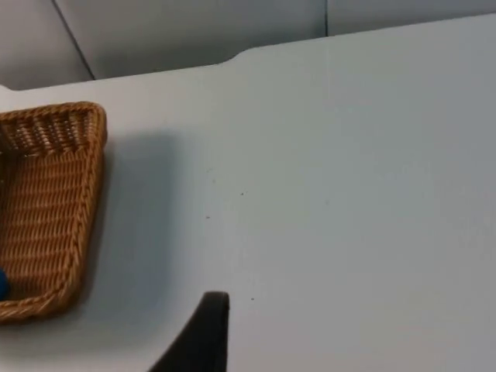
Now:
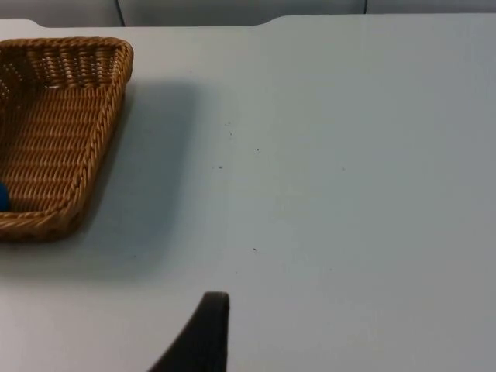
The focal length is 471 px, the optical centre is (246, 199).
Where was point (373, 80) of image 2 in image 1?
[342, 105]
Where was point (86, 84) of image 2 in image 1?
[64, 149]
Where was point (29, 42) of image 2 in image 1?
[3, 116]
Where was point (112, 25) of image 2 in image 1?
[81, 77]
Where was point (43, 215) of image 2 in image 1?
[42, 299]
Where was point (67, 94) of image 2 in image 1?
[47, 161]
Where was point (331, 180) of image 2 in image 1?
[315, 215]
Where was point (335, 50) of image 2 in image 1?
[302, 78]
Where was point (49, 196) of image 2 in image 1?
[45, 271]
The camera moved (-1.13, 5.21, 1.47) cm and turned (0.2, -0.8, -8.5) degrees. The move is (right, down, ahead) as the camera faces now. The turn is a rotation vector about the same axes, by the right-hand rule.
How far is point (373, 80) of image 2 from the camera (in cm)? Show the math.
Match in image 1: (342, 105)
Lens distortion: small
Without the rotation = (342, 105) rotated by (-0.2, 0.8, 8.5) degrees = (362, 122)
Disparity in y = 122 - 80 = 42 px
Pixels from centre = 122 - 199 = -77 px
Depth = (focal length × move down - pixels from centre × move ahead) / disparity = (471 × 5.21 - (-77) × 1.47) / 42 = (2453.91 - (-113.19)) / 42 = 2567.1 / 42 = 61.1 cm
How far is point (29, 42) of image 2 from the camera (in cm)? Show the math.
Match in image 1: (3, 116)
Lens distortion: small
Without the rotation = (3, 116) rotated by (-0.2, 0.8, 8.5) degrees = (26, 84)
Disparity in y = 84 - 42 = 42 px
Pixels from centre = 84 - 199 = -115 px
Depth = (focal length × move down - pixels from centre × move ahead) / disparity = (471 × 5.21 - (-115) × 1.47) / 42 = (2453.91 - (-169.05)) / 42 = 2622.96 / 42 = 62.5 cm
